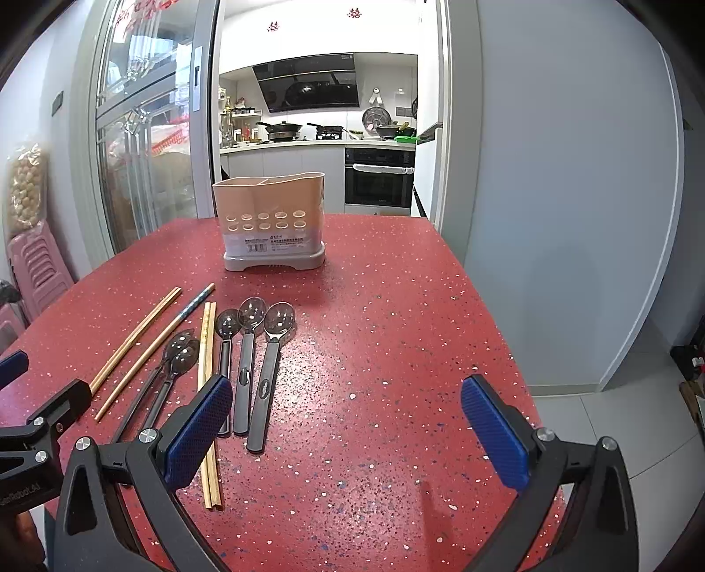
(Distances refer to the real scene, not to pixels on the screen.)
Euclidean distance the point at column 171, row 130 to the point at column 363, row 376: 105 cm
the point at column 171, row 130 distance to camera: 69 cm
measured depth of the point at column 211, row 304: 30 cm
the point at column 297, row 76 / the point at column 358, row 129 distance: 83 cm
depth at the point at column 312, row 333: 27 cm
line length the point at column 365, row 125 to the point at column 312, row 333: 245 cm
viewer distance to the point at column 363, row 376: 22 cm
